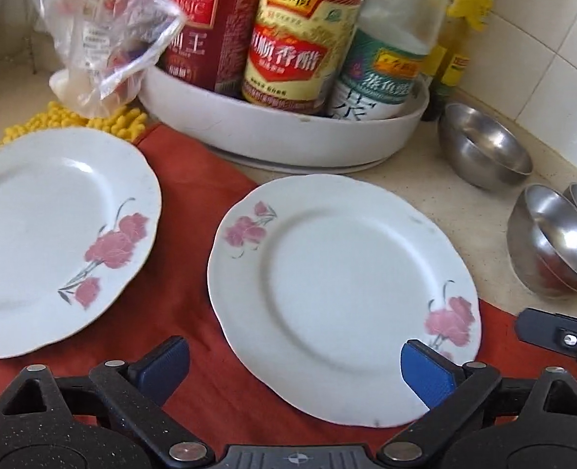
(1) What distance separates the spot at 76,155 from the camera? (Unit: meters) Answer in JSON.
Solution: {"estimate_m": 0.218}
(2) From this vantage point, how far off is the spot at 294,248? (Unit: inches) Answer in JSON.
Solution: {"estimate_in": 8.9}
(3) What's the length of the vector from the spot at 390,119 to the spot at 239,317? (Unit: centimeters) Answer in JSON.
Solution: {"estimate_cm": 19.0}
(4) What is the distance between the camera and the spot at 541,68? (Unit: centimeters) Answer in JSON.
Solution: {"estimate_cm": 35.2}
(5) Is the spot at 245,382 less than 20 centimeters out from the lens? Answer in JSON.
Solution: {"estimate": true}
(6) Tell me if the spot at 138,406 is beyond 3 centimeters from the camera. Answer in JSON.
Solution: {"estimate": true}
